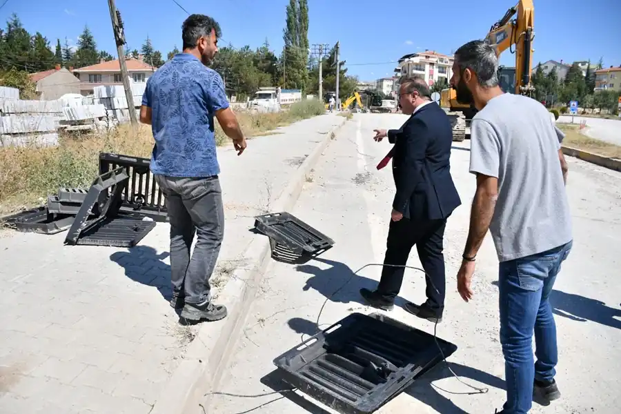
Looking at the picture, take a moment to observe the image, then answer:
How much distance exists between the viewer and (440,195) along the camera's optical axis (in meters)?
3.69

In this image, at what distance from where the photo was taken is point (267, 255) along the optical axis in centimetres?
525

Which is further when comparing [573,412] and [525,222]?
[573,412]

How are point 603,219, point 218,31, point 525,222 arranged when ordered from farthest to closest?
point 603,219 > point 218,31 > point 525,222

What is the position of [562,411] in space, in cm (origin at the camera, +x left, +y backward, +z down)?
(-154, -287, 126)

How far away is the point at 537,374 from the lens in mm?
2977

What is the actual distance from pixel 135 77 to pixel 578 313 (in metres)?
79.7

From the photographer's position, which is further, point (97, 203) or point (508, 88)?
point (508, 88)

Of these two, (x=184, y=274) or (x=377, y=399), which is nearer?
(x=377, y=399)

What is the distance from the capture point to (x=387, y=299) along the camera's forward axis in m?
4.15

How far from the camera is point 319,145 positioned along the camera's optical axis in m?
14.9

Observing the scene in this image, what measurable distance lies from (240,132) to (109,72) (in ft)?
271

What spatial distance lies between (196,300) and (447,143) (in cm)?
227

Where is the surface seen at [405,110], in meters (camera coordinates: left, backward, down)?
(-0.79, -3.88, -0.80)

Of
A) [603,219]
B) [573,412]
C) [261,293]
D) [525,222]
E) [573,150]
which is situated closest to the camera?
[525,222]

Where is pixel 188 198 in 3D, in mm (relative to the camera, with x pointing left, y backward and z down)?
(874, -3338, -62)

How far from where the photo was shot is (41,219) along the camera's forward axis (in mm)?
5641

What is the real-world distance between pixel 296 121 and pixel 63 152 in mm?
22491

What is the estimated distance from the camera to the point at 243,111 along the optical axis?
23000mm

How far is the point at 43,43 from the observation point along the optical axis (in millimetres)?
75000

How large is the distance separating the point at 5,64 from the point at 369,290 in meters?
61.9

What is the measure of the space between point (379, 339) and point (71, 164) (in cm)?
574

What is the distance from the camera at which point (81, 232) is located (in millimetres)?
5133
